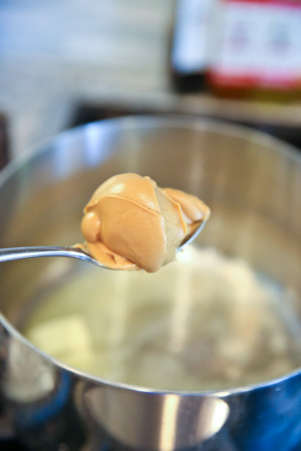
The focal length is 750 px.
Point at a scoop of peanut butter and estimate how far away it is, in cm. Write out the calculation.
Pixel: (139, 222)
Edge pixels: (82, 230), (209, 213)
Size in pixels = √((209 − 82)² + (230 − 213)²) = 128 px
Physical size ≈ 5.9 cm
Distance from the camera = focal length × physical size / size in pixels = 750 × 5.9 / 128 = 34.6 cm
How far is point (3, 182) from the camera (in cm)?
42.0
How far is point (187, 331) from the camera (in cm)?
45.6
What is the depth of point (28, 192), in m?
0.457
